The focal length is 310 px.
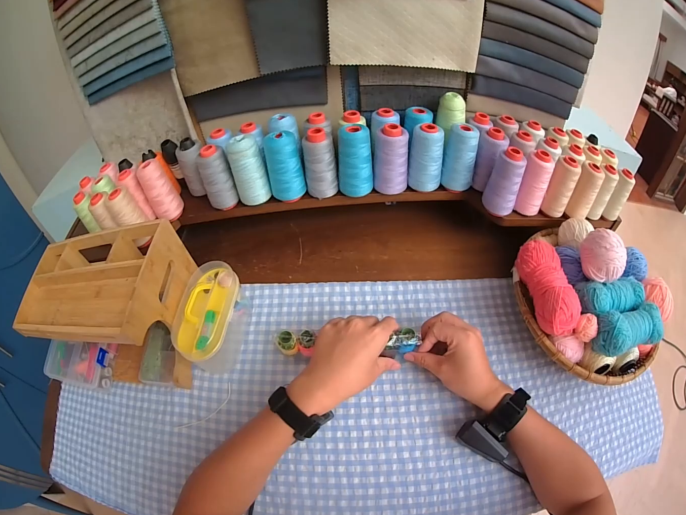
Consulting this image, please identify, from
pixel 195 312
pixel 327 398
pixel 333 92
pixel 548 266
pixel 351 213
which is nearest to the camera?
pixel 327 398

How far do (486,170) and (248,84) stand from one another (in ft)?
1.32

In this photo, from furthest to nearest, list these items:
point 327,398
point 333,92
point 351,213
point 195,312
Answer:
point 351,213 > point 333,92 > point 195,312 > point 327,398

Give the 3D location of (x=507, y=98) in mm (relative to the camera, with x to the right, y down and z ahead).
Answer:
(276, -280, 429)

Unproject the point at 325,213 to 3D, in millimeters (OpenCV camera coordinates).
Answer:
(-33, -85, 598)

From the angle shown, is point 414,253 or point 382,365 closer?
point 382,365

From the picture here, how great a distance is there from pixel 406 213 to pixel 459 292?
0.639 feet

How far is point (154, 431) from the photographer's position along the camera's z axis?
1.141 ft

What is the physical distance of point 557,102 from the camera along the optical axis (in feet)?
1.37

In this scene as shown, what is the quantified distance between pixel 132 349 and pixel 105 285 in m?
0.14

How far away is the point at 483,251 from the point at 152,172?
22.82 inches

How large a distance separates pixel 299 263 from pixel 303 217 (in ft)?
0.36

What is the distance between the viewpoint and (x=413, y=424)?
351 mm

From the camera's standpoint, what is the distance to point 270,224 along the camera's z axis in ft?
1.94

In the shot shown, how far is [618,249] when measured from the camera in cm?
29.4

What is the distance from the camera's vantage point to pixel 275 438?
275 mm

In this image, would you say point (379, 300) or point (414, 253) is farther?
point (414, 253)

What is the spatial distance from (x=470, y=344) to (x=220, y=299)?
329 mm

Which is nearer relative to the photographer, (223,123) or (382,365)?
(382,365)

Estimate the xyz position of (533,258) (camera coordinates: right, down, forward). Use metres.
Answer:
(0.257, -0.004, 0.365)

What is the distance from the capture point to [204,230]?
60.1 cm

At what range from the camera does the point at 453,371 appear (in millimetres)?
337

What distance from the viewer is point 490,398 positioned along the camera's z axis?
31.2 centimetres
